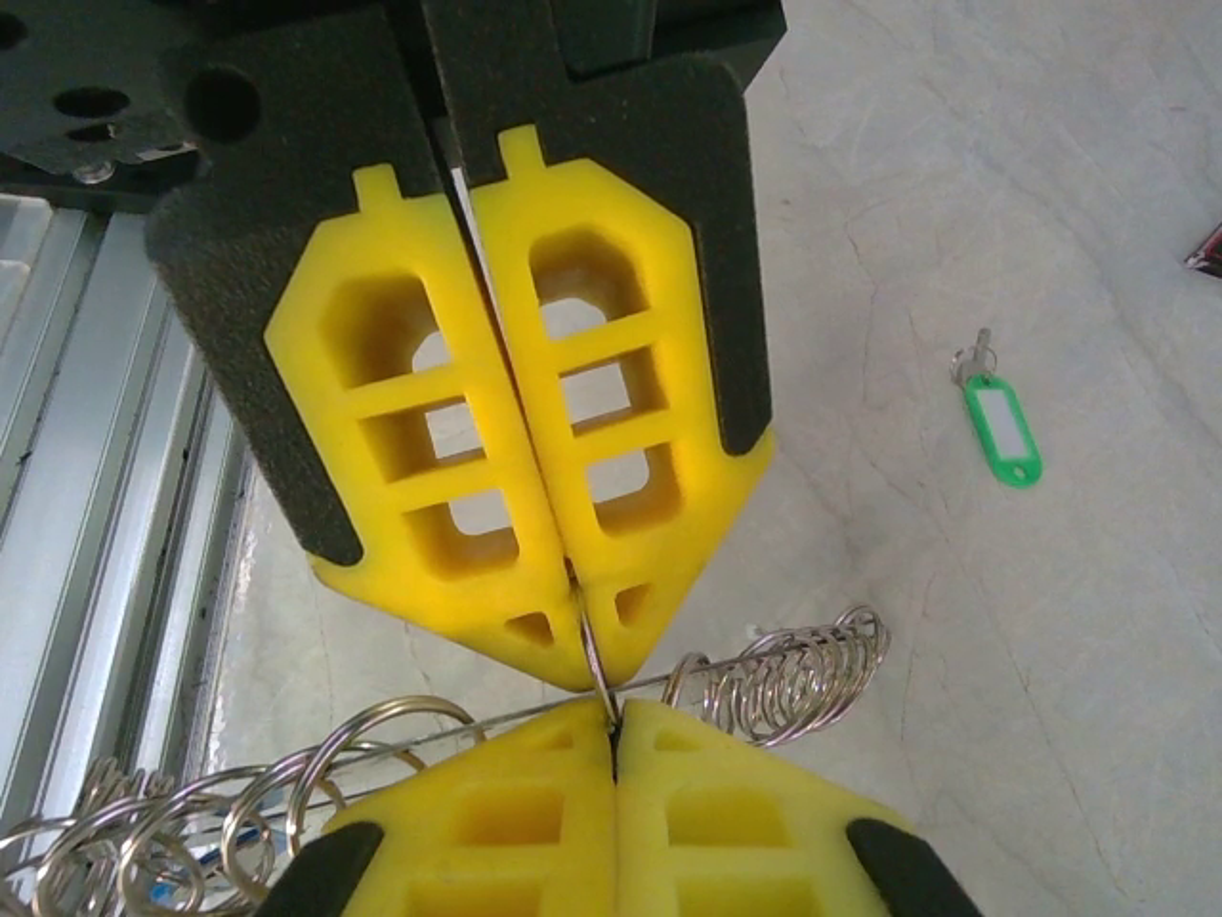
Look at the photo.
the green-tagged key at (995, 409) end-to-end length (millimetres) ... 62
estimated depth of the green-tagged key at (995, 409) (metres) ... 0.29
